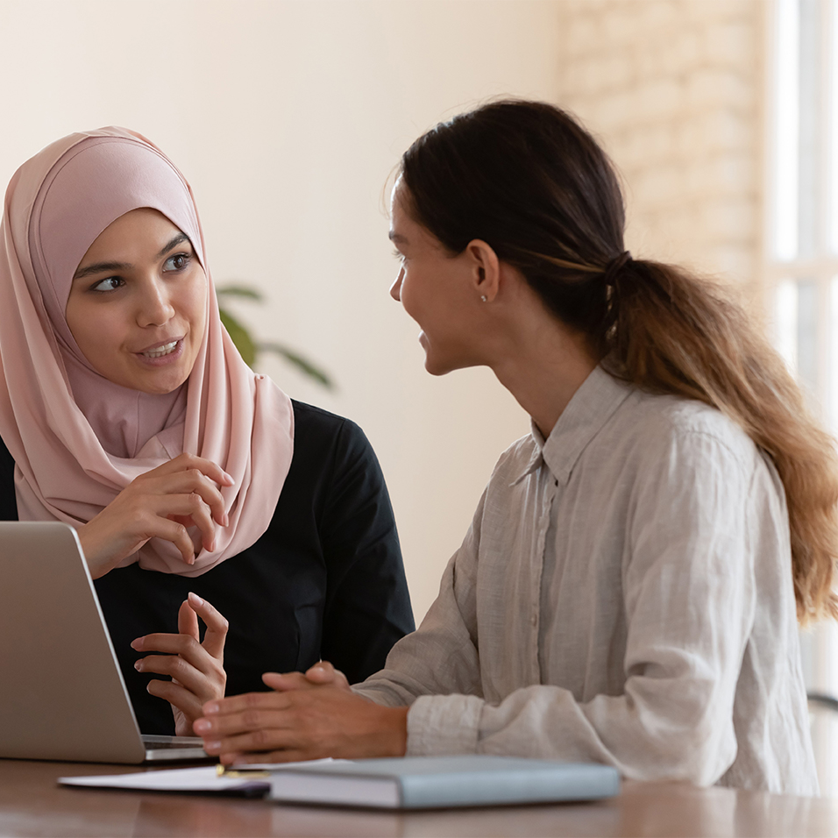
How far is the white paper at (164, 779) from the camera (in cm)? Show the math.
Endpoints: (60, 777), (270, 781)
Real size ≈ 15.7 cm
Size in pixels = √((270 − 60)² + (781 − 777)²) = 210 px
Focal length ≈ 3180 px
Distance from the camera = focal length × real size ÷ size in pixels = 3180 × 15.7 ÷ 210 = 237.7 cm
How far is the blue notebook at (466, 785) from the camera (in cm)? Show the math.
Endpoints: (271, 781), (620, 781)
Real size ≈ 25.0 cm
Size in pixels = 620 − 271 = 349 px
Distance from the camera = focal length × real size ÷ size in pixels = 3180 × 25.0 ÷ 349 = 227.8 cm
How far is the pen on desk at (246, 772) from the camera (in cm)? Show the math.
Endpoints: (215, 770), (270, 774)
Real size ≈ 4.1 cm
Size in pixels = √((270 − 215)² + (774 − 770)²) = 55 px
Distance from the camera = focal length × real size ÷ size in pixels = 3180 × 4.1 ÷ 55 = 237.1 cm
